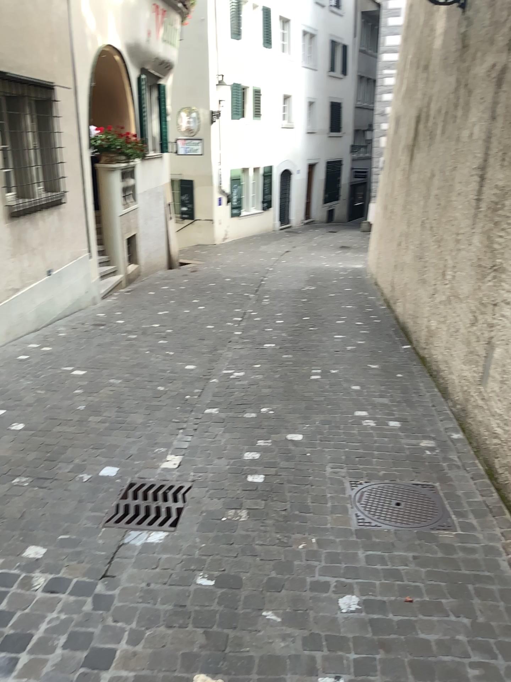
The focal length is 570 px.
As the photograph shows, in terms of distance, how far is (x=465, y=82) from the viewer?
4254 mm

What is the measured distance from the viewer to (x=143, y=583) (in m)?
2.36

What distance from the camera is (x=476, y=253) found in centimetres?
368

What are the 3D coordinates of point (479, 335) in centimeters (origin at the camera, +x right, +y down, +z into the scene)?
(140, 1, 354)

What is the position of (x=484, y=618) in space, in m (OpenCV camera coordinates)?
(0.88, 1.09, 2.16)

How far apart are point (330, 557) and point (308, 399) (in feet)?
6.85

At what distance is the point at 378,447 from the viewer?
12.2 ft

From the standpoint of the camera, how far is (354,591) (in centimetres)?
232

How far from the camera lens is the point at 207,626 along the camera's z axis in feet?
6.97

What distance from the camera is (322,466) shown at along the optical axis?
136 inches

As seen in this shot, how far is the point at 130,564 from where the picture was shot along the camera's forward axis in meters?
2.49

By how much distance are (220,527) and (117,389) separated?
2258 millimetres

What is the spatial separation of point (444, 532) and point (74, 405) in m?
2.85

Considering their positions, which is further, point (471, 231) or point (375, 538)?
point (471, 231)

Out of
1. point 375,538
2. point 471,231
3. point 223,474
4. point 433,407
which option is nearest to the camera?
point 375,538

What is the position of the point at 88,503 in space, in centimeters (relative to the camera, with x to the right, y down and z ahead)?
(-88, 90, 299)

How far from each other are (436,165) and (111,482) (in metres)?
3.71

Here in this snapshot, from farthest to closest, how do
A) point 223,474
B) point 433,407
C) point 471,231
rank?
point 433,407
point 471,231
point 223,474

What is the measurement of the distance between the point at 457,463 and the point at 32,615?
248 centimetres

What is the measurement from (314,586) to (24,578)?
1215 millimetres

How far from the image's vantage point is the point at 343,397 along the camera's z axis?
4641 mm

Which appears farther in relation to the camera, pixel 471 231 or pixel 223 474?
pixel 471 231
